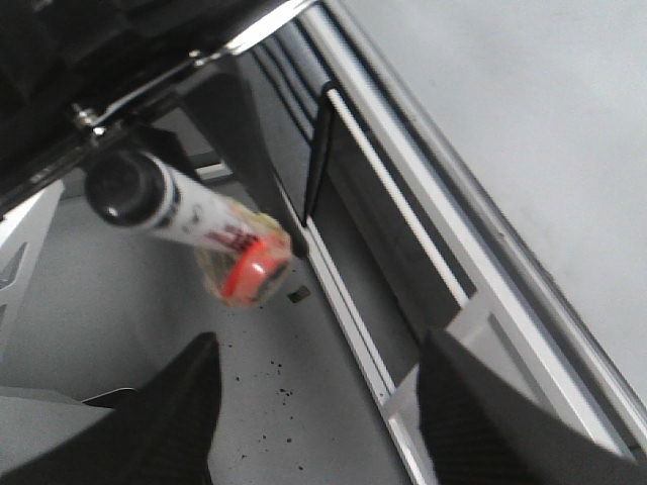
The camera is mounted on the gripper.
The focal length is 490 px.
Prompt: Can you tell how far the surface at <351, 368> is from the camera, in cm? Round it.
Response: 111 cm

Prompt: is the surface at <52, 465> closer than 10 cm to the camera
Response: yes

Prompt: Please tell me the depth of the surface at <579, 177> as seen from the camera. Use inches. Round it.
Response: 11 in

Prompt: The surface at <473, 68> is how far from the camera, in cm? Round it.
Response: 34 cm

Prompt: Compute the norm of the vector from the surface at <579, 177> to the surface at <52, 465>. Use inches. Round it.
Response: 11 in

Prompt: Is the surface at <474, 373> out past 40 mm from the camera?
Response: yes

